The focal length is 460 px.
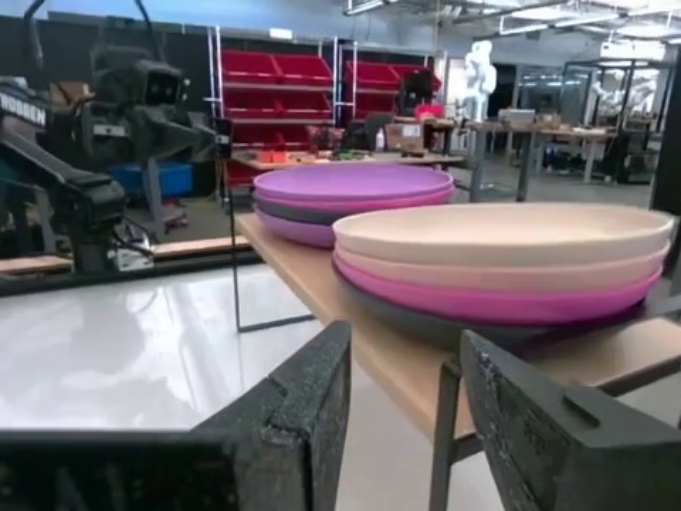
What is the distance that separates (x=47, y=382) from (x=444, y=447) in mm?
431

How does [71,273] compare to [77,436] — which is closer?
[77,436]

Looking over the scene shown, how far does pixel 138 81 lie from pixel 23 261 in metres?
0.413

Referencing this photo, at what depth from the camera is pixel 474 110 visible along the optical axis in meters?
3.512

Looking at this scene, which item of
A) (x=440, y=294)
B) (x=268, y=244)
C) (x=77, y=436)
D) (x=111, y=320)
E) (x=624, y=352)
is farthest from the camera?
(x=111, y=320)

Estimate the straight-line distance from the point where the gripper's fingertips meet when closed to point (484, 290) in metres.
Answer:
0.101

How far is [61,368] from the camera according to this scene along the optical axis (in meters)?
0.478

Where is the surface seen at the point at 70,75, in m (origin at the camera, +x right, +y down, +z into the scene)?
(-2.295, -1.525, 3.939)

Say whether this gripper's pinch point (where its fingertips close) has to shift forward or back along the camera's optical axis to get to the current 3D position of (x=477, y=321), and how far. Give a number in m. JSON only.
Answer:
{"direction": "forward", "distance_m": 0.096}

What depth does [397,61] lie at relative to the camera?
16.056 feet

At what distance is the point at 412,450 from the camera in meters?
0.375

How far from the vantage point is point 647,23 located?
4.829 meters

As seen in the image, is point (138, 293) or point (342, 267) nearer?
point (342, 267)

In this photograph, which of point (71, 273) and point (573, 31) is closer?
point (71, 273)

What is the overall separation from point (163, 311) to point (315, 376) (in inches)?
22.70

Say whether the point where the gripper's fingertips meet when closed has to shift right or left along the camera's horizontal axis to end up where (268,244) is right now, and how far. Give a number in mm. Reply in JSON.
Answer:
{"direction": "left", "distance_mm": 78}

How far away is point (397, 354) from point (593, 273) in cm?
9.9

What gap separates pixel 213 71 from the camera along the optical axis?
404.8 centimetres

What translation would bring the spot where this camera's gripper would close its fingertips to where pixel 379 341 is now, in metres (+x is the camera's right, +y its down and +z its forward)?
(0.007, 0.027, 0.138)

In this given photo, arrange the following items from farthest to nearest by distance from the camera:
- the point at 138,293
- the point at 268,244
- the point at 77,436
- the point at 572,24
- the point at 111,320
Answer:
the point at 572,24 > the point at 138,293 > the point at 111,320 > the point at 268,244 > the point at 77,436

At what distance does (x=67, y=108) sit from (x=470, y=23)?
5.293m

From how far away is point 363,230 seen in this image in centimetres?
31.8

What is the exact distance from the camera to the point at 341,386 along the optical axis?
0.084 meters

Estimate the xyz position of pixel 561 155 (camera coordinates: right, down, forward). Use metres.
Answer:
(2.754, -1.247, 5.607)

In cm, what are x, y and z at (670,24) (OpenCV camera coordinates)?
(356.9, -249.5, 479.9)

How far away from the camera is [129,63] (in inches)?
22.19

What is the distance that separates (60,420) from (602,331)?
0.426m
